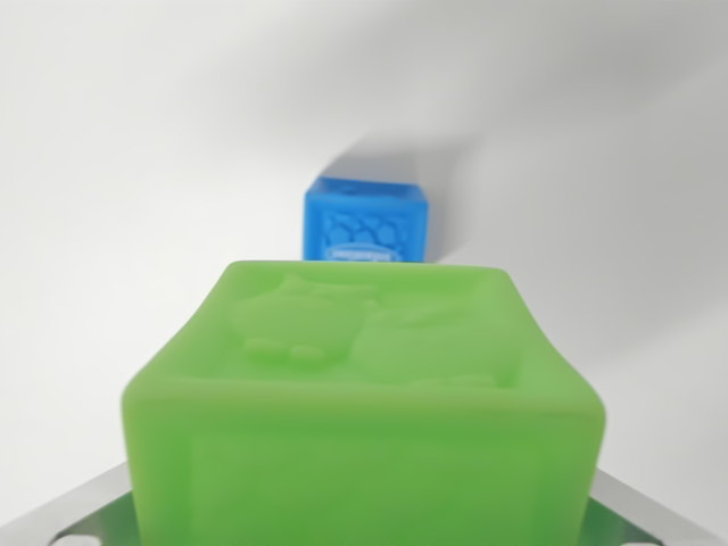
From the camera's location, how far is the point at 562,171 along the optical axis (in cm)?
29.3

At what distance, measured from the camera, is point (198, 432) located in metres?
0.07

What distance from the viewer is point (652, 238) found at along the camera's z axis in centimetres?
30.2

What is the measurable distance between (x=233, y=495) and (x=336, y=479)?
0.045ft

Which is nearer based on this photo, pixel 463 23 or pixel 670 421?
pixel 463 23

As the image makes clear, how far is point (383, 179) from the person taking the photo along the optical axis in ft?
0.97

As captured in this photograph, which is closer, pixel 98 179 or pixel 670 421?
pixel 98 179

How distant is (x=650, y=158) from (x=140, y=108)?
0.26 m

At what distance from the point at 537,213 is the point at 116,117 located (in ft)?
0.71

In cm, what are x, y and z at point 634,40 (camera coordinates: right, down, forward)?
(12.3, -11.1, 27.4)

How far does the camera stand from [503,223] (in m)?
0.30

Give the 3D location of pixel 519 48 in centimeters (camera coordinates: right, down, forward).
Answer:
(7.0, -10.8, 27.6)

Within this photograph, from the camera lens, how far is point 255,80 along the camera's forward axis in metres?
0.28

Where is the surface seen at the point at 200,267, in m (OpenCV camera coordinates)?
(-0.093, -0.004, 0.311)

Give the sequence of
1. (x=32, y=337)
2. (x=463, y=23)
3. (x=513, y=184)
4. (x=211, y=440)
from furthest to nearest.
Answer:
(x=32, y=337), (x=513, y=184), (x=463, y=23), (x=211, y=440)

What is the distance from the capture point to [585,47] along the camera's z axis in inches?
10.82

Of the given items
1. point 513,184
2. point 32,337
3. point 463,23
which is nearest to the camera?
point 463,23

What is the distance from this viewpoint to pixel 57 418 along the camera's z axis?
13.36 inches

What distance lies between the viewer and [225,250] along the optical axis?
30.8 cm

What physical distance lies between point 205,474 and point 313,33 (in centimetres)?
24.4

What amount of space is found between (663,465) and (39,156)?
38.6cm

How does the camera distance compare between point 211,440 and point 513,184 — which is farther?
point 513,184

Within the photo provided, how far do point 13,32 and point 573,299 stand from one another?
0.31 meters
